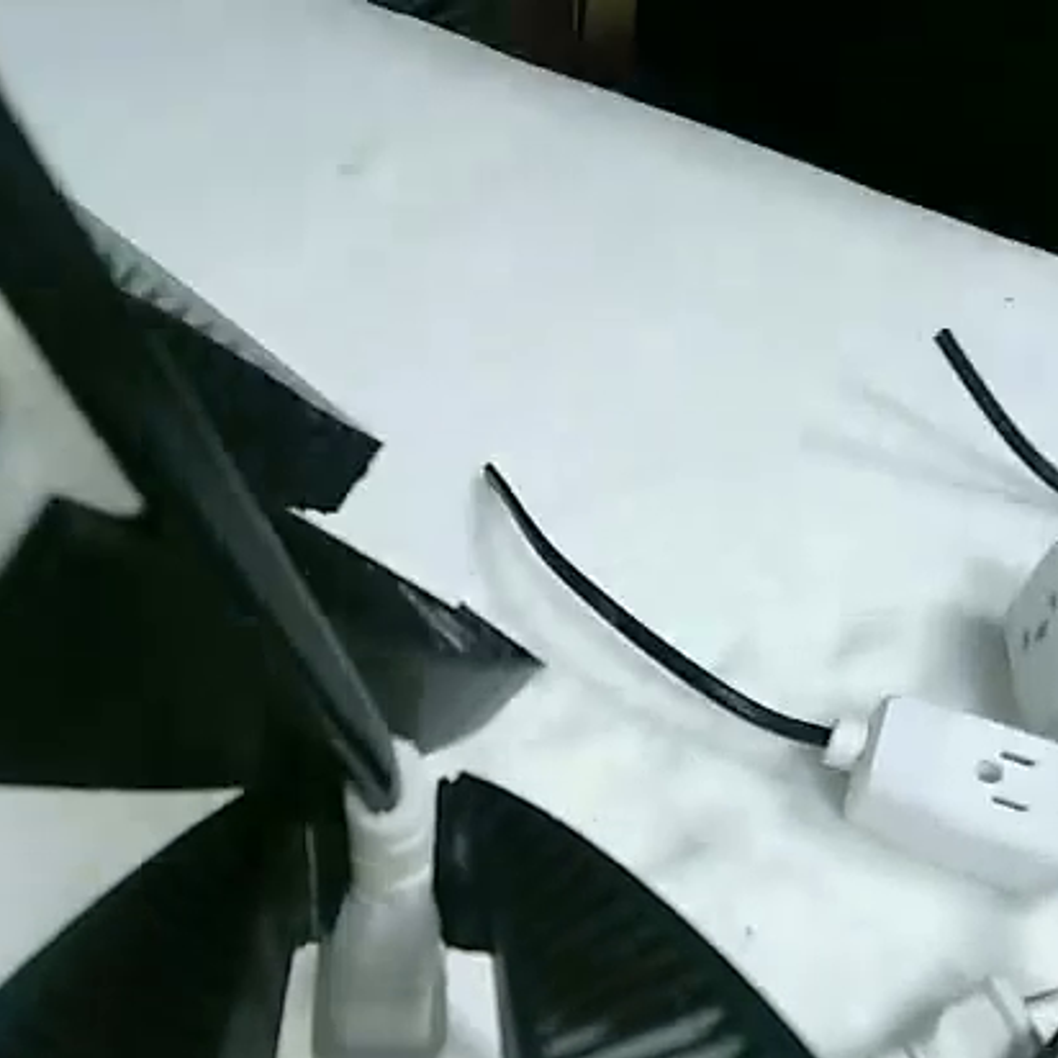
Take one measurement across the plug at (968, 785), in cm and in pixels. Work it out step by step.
Physical size ≈ 3.3 cm
Endpoints: (942, 865), (990, 722)
Apparent size = √((990 − 942)² + (865 − 722)²) = 151 px
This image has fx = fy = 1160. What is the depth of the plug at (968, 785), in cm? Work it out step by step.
Depth = focal length × physical size / apparent size = 1160 × 3.3 / 151 = 25.4 cm
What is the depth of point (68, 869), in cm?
25.1
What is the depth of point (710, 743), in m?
0.275
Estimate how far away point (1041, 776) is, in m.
0.247
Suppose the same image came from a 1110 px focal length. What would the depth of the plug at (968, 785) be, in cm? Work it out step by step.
Depth = focal length × physical size / apparent size = 1110 × 3.3 / 151 = 24.3 cm
